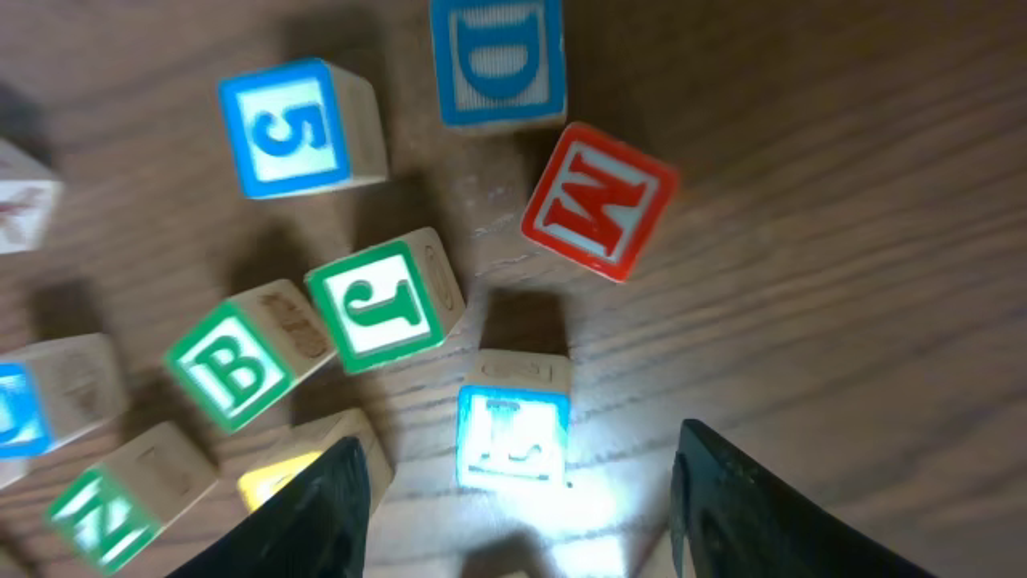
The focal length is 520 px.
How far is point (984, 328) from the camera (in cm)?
15.1
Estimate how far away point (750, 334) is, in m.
0.159
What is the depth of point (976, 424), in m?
0.156
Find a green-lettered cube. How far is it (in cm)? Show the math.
Pixel: (387, 296)
Edges: (328, 325), (454, 277)
Span in pixels = sqrt((454 - 328)^2 + (325 - 277)^2) = 135 px
True span: about 3.9 cm
Distance = focal length * true span / span in pixels = 520 * 3.9 / 135 = 15.0 cm
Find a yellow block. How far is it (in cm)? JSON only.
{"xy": [259, 484], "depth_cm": 15.2}
